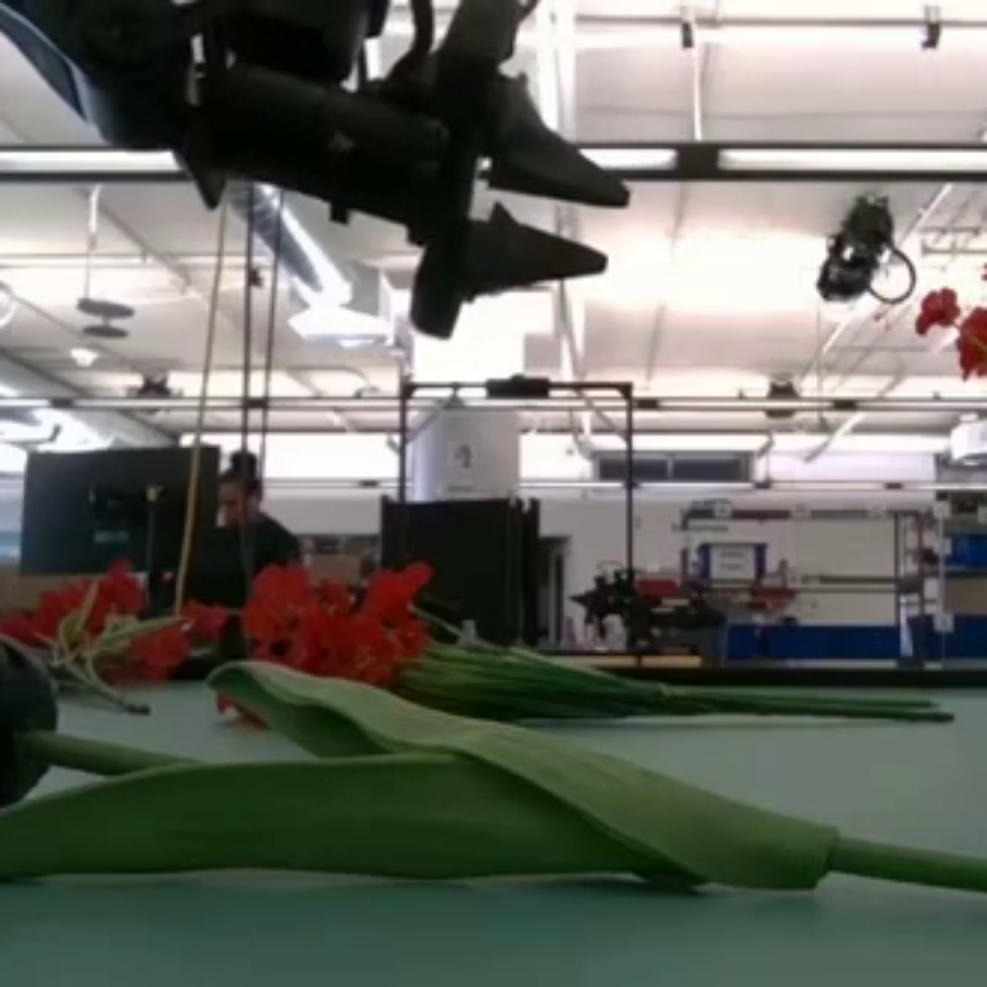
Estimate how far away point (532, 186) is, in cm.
47.6
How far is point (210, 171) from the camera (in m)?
0.48
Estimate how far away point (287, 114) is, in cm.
47.3
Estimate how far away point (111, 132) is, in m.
0.49
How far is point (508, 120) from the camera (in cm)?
45.5
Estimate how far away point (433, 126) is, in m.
0.48
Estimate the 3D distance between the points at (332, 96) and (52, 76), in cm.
13.7
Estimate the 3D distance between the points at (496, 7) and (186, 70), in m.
0.15
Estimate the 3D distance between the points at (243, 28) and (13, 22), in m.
0.10
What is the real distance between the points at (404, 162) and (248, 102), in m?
0.08
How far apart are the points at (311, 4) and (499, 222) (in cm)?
13.9
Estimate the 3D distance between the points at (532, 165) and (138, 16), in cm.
19.0
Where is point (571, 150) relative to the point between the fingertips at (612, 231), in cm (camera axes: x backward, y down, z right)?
3.2, -3.0, -2.2
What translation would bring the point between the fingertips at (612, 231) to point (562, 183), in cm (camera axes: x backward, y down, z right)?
4.3, -1.0, -2.6
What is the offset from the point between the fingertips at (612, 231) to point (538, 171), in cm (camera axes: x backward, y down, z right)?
5.1, -1.3, -3.7
